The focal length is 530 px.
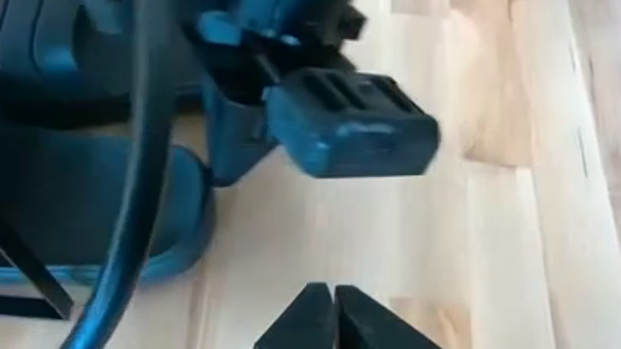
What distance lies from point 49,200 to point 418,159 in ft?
0.636

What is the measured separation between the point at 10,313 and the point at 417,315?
20.7cm

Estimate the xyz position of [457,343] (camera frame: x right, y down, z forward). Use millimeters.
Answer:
(75, 86, 269)

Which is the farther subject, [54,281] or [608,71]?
[608,71]

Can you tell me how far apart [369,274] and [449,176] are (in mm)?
83

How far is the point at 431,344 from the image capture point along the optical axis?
0.249 feet

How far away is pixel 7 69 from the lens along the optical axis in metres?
0.278

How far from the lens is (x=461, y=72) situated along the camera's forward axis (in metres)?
0.367

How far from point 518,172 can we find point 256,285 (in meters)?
0.174

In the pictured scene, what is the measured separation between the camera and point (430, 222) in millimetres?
305

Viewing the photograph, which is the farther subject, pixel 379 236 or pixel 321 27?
pixel 379 236

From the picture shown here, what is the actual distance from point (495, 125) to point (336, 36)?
17.2 centimetres

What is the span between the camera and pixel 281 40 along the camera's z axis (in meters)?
0.198

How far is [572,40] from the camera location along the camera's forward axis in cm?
39.4

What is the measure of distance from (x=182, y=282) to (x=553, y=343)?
0.195 meters

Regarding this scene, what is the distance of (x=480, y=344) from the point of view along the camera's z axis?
0.270 meters

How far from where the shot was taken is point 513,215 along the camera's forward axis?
31.2cm

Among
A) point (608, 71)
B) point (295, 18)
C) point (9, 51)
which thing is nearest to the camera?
point (295, 18)

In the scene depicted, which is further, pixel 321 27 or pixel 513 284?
pixel 513 284

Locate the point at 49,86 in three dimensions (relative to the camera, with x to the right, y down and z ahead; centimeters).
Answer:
(-14.2, -4.8, 28.6)

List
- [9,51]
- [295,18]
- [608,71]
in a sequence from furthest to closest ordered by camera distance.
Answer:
[608,71]
[9,51]
[295,18]

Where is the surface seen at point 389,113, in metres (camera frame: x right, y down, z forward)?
(0.024, -0.018, 0.166)

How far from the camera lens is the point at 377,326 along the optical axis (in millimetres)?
82
